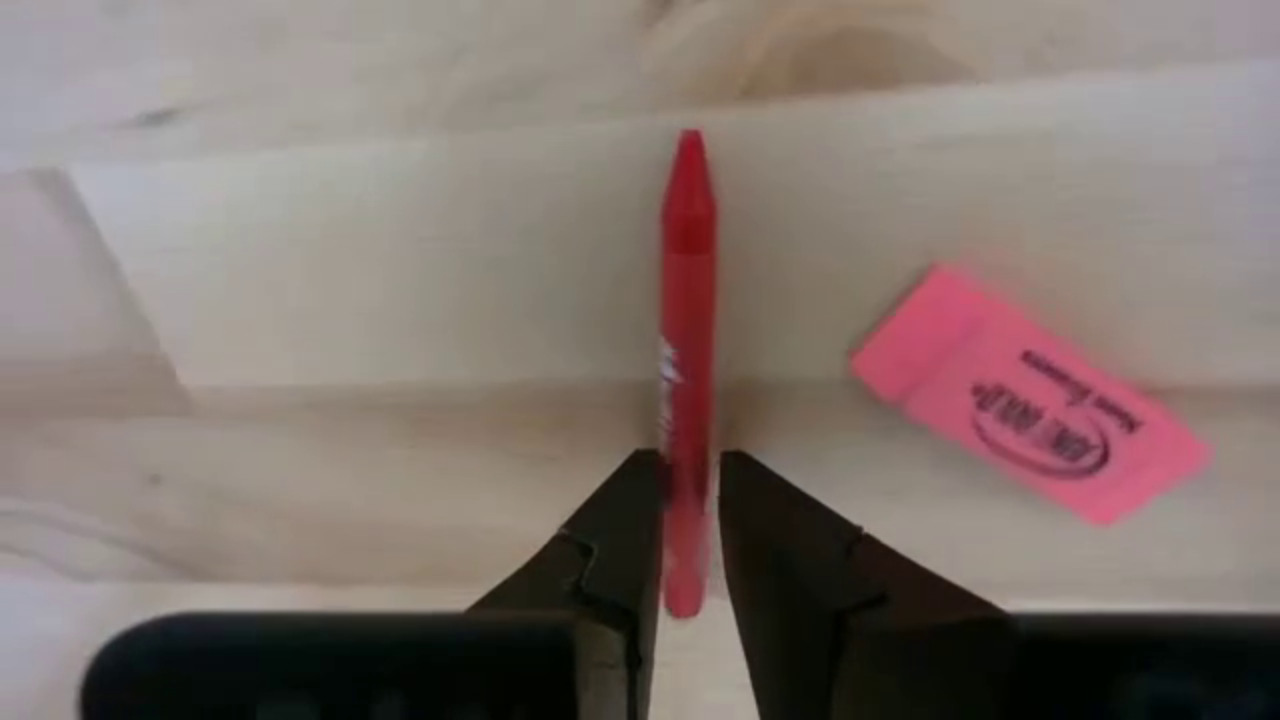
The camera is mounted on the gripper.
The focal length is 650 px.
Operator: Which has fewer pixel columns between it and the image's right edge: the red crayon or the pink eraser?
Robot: the pink eraser
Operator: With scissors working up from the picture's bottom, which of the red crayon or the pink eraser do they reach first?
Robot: the pink eraser
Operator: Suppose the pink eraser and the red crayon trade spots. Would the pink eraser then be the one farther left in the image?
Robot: yes
